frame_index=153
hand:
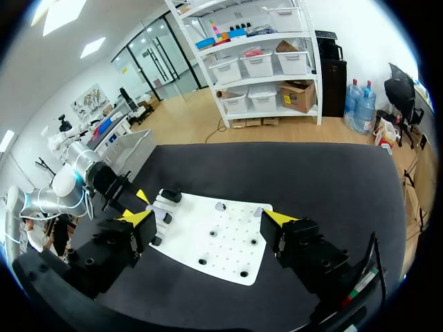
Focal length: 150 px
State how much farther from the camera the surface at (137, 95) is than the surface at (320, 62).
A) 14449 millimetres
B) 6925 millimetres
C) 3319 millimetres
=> C) 3319 millimetres
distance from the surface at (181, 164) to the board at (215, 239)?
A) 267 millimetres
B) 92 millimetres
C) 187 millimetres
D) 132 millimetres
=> A) 267 millimetres
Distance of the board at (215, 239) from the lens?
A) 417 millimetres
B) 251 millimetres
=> B) 251 millimetres
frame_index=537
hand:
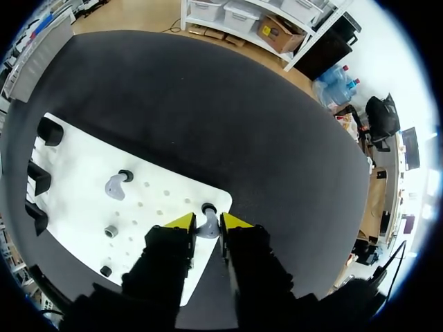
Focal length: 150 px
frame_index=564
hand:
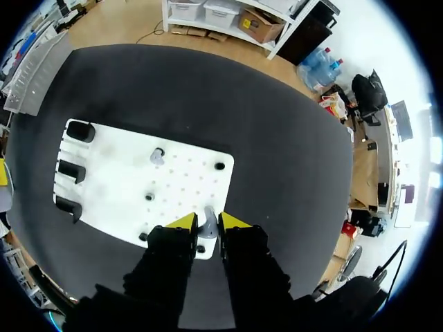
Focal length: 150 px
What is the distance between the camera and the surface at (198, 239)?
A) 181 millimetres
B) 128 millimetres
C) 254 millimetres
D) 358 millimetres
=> A) 181 millimetres
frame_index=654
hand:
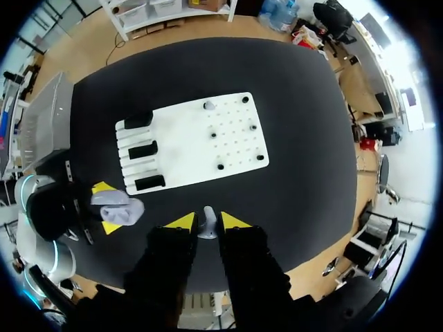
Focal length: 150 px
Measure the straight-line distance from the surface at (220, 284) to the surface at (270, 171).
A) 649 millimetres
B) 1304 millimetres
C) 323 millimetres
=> C) 323 millimetres
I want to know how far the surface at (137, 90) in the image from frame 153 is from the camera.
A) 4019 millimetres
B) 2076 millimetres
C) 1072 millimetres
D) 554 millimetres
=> A) 4019 millimetres
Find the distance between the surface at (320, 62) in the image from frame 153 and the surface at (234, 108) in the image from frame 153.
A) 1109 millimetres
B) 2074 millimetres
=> A) 1109 millimetres
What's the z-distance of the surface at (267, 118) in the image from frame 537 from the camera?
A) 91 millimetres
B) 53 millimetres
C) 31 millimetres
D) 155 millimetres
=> D) 155 millimetres
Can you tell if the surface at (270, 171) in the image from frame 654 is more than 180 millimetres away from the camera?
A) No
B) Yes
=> B) Yes
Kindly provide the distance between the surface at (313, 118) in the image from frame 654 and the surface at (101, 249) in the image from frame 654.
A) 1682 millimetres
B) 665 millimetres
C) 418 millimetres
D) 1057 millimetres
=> B) 665 millimetres
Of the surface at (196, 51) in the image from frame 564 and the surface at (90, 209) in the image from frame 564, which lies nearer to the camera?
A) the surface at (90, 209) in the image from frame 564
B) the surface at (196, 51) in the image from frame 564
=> A) the surface at (90, 209) in the image from frame 564
